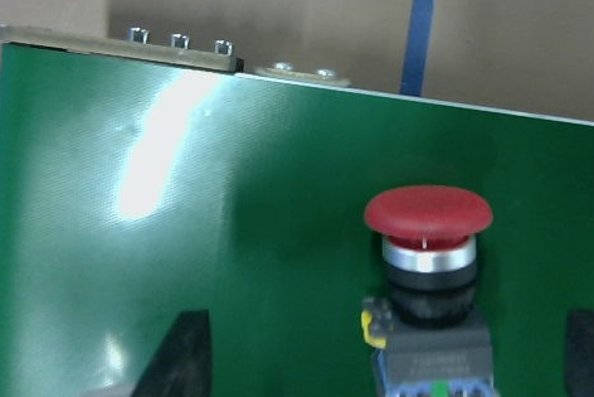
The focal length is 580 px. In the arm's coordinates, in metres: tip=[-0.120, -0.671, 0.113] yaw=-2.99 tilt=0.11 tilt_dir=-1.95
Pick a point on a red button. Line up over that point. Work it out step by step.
Red button: pixel (415, 213)
Where the gripper would land: (378, 276)
Error right in the picture ≈ 0.012 m
Error up in the picture ≈ 0.023 m
Picture right, in the arm's axes = (cos(yaw), sin(yaw)) = (cos(-2.99), sin(-2.99)) = (-0.989, -0.151)
Picture up, in the arm's axes = (-sin(yaw), cos(yaw)) = (0.151, -0.989)
Move = error right * picture right + error up * picture up = 0.012 * (-0.989, -0.151) + 0.023 * (0.151, -0.989) = (-0.008, -0.025) m
Goal = tip + move = (-0.120, -0.671) + (-0.008, -0.025) = (-0.128, -0.696) m
Length of the move = sqrt((-0.008)^2 + (-0.025)^2) = 0.026 m
Lined up to begin with (within 0.02 m)? 0.026 >= 0.02, so no
